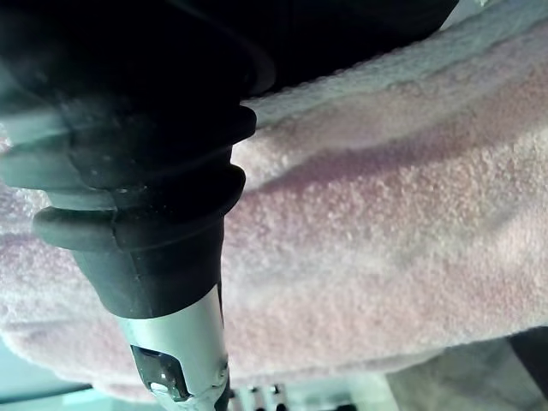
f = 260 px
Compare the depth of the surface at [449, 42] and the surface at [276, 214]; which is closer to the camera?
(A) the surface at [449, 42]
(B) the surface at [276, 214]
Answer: A
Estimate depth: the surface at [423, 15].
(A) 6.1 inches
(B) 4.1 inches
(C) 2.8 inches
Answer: C
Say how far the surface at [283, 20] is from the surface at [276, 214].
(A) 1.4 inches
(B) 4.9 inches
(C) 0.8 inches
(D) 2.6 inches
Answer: D
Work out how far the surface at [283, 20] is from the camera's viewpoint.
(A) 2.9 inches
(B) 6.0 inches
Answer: A
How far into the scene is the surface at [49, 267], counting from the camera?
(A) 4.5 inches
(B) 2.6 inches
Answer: A
